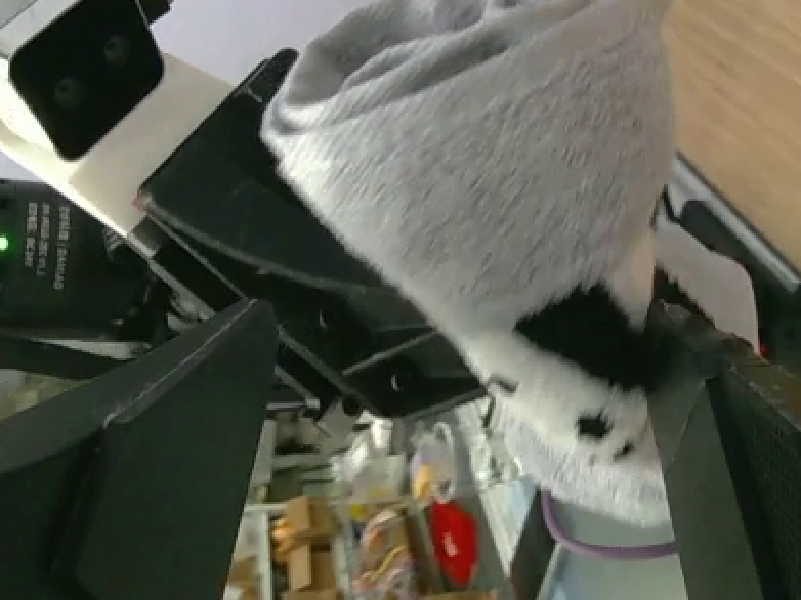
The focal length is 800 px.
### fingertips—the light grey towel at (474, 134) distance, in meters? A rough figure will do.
Approximately 0.04 m.

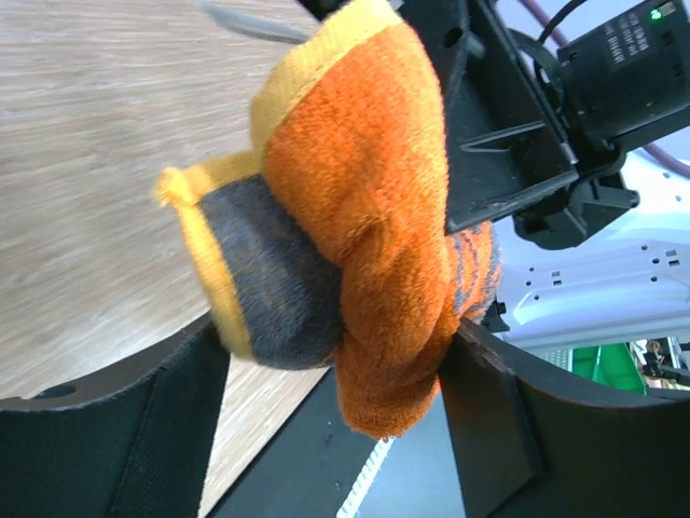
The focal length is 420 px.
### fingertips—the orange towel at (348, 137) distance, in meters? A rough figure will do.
Approximately 0.08 m.

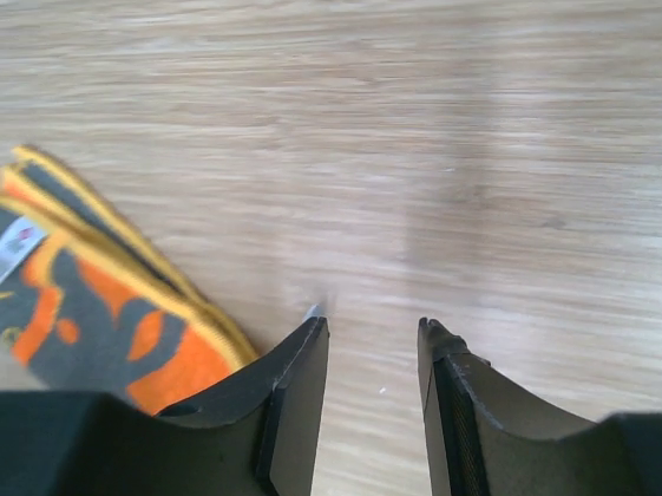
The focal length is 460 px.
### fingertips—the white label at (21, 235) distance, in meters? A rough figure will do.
Approximately 0.30 m.

